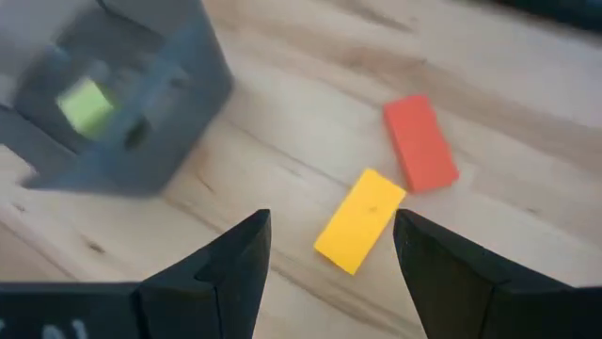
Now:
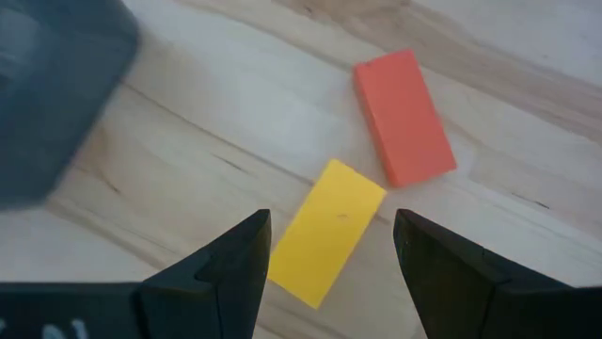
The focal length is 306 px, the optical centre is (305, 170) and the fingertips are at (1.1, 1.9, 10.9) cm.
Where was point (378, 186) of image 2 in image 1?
[401, 190]
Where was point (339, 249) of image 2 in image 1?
[369, 233]
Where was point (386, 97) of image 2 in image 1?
[406, 127]
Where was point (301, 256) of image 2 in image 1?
[342, 236]
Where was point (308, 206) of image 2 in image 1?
[346, 203]
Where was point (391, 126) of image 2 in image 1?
[411, 147]
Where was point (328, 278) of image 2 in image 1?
[361, 253]
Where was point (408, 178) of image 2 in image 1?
[422, 185]
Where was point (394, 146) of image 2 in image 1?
[412, 161]
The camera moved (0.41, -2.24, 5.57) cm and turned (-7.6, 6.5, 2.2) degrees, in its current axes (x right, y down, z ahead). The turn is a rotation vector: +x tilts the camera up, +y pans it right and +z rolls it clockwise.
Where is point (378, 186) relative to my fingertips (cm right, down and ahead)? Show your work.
In image 1: (401, 190)
Lens distortion: small
Without the rotation = (401, 190) rotated by (7.6, -6.5, -2.2) degrees = (364, 146)
Disparity in y = 146 - 186 = -40 px
Pixels from centre = 146 - 170 = -24 px
Depth = (focal length * move down - pixels from centre * move ahead) / disparity = (306 * (-2.24) - (-24) * 5.57) / (-40) = (-685.44 - (-133.68)) / (-40) = -551.76 / (-40) = 13.8 cm
Right of the camera = (x - centre x) * depth / focal length = (378 - 305) * 13.8 / 306 = 3.3 cm
Down from the camera = (y - centre y) * depth / focal length = (186 - 170) * 13.8 / 306 = 0.7 cm
From the fingertips = (right, down, depth) - fingertips = (3.3, 0.7, 13.8) - (1.1, 1.9, 10.9) = (2.2, -1.2, 2.9) cm
Would the fingertips close on that exact spot? no
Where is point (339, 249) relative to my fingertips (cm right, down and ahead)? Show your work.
In image 1: (369, 233)
Lens distortion: small
Without the rotation = (369, 233) rotated by (7.6, -6.5, -2.2) degrees = (334, 189)
Disparity in y = 189 - 249 = -60 px
Pixels from centre = 189 - 170 = 19 px
Depth = (focal length * move down - pixels from centre * move ahead) / disparity = (306 * (-2.24) - 19 * 5.57) / (-60) = (-685.44 - 105.83) / (-60) = -791.27 / (-60) = 13.2 cm
Right of the camera = (x - centre x) * depth / focal length = (339 - 305) * 13.2 / 306 = 1.5 cm
Down from the camera = (y - centre y) * depth / focal length = (249 - 170) * 13.2 / 306 = 3.4 cm
From the fingertips = (right, down, depth) - fingertips = (1.5, 3.4, 13.2) - (1.1, 1.9, 10.9) = (0.4, 1.5, 2.3) cm
Would the fingertips close on that exact spot? no
